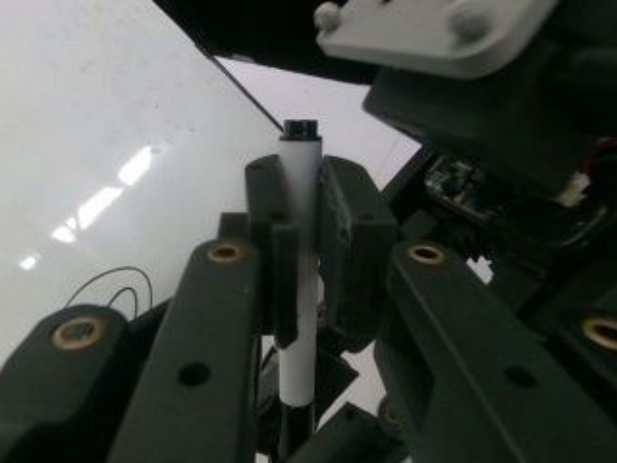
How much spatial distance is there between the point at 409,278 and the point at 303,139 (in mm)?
51

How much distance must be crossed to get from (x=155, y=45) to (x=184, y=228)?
0.369 feet

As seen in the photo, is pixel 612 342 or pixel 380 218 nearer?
pixel 612 342

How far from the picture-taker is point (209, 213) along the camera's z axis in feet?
0.74

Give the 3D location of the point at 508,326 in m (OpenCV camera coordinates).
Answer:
(0.029, 0.014, 0.063)

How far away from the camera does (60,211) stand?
0.18 metres

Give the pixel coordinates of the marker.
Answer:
(303,253)

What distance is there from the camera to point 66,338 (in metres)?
0.06

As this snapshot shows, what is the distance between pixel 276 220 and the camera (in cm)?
8.7

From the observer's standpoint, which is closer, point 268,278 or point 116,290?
point 268,278

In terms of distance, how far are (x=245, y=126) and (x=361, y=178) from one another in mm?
172

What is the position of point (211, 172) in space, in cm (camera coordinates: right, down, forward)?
(-5.6, -3.4, 23.5)

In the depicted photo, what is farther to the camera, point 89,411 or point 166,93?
point 166,93

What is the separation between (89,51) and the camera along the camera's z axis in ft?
0.70

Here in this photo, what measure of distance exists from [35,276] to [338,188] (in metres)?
0.15

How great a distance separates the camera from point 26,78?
0.625ft

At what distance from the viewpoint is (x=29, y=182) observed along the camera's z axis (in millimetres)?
178

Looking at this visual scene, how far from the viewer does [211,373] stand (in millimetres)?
52
